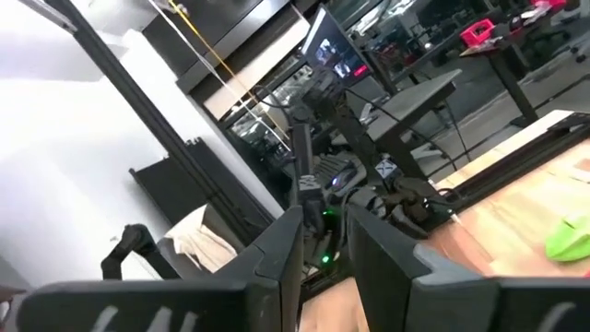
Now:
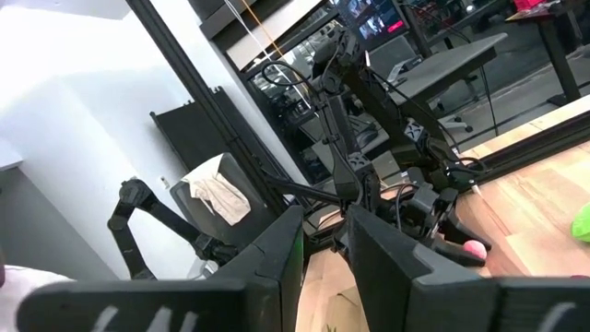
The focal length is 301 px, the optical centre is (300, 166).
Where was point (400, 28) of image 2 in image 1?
[365, 71]
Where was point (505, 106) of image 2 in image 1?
[474, 131]
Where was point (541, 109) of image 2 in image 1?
[507, 131]
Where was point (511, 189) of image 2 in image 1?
[487, 215]
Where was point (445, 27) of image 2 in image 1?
[408, 64]
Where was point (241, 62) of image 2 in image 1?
[219, 112]
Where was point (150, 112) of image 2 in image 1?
[129, 169]
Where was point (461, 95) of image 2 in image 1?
[432, 124]
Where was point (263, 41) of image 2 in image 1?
[238, 91]
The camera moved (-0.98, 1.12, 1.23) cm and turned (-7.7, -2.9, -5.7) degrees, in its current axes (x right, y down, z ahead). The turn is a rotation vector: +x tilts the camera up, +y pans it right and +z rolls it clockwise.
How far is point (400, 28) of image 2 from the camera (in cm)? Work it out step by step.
Same point in image 1: (365, 71)
Lens distortion: small
With the camera's turn undone = (365, 71) rotated by (7.7, 2.9, 5.7) degrees = (397, 31)
Disparity in x = 397 - 400 = -3 px, too small to triangulate
Estimated depth: about 109.2 cm
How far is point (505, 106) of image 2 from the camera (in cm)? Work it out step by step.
Same point in image 1: (474, 131)
Lens distortion: small
With the camera's turn undone = (474, 131) rotated by (7.7, 2.9, 5.7) degrees = (504, 107)
Disparity in x = 504 - 505 = -1 px, too small to triangulate
Estimated depth: about 284.6 cm
